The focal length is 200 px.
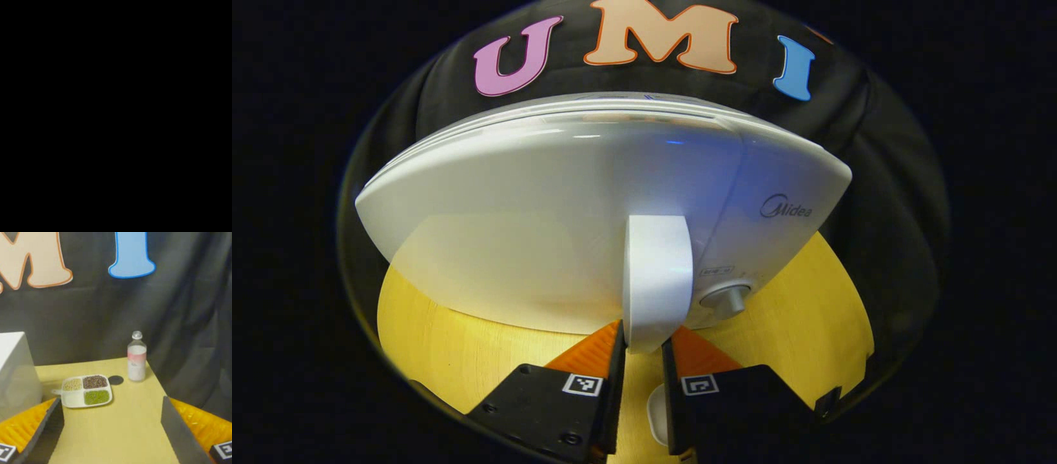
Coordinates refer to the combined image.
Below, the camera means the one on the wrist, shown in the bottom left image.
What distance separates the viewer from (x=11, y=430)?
0.097 metres

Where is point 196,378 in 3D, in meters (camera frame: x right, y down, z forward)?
(0.408, 0.189, 0.947)

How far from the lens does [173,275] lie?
637 millimetres

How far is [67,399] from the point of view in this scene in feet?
1.982

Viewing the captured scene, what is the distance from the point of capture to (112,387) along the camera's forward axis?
2.187 ft

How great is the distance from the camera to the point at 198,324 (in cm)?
80.6

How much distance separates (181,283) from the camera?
0.659m

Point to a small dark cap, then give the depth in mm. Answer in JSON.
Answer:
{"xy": [116, 379], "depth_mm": 705}

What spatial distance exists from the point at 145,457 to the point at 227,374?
66.5 cm

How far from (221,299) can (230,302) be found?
0.141 ft

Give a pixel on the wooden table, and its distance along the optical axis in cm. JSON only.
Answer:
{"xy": [112, 462], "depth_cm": 40.4}

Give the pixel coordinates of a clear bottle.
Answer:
(137, 357)

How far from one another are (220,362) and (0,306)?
0.993 m

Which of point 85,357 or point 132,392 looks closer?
point 132,392

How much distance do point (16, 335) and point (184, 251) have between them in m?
0.623

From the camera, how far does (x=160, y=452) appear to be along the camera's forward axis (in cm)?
41.7

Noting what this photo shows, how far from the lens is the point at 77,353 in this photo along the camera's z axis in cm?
78.3

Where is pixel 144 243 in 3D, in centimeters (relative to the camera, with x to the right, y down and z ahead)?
(9.6, -38.7, 56.0)

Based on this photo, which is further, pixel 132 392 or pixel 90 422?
pixel 132 392

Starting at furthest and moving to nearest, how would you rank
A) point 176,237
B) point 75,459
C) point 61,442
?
point 176,237
point 61,442
point 75,459
